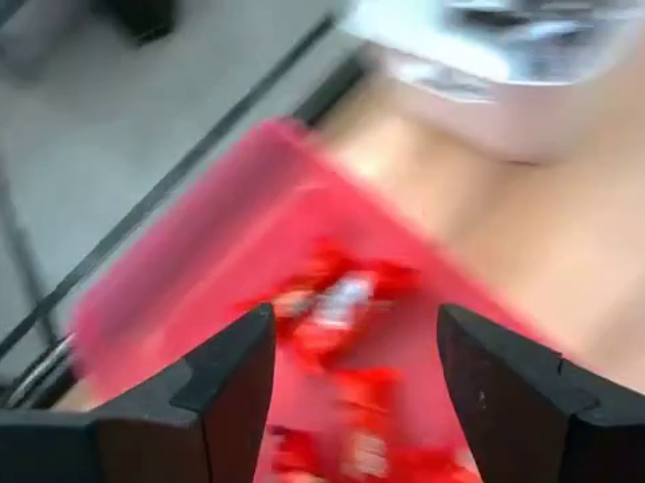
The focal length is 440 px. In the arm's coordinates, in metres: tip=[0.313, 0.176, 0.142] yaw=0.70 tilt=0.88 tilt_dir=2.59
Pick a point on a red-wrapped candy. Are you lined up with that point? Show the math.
Red-wrapped candy: at (372, 286)
Where the gripper would land if it went straight down: (437, 397)
Error right in the image ≈ -0.026 m
Error up in the image ≈ 0.058 m
Image right, in the arm's axes = (cos(yaw), sin(yaw)) = (cos(0.70), sin(0.70)) = (0.765, 0.644)
Image up, in the arm's axes = (-sin(yaw), cos(yaw)) = (-0.644, 0.765)
Move = error right · image right + error up · image up = -0.026 · (0.765, 0.644) + 0.058 · (-0.644, 0.765) = (-0.057, 0.028) m
Goal = tip + move = (0.313, 0.176) + (-0.057, 0.028) = (0.256, 0.204) m
Length of the move = √((-0.057)² + 0.028²) = 0.064 m
Lined up (within 0.02 m)? 0.064 ≥ 0.02, so no
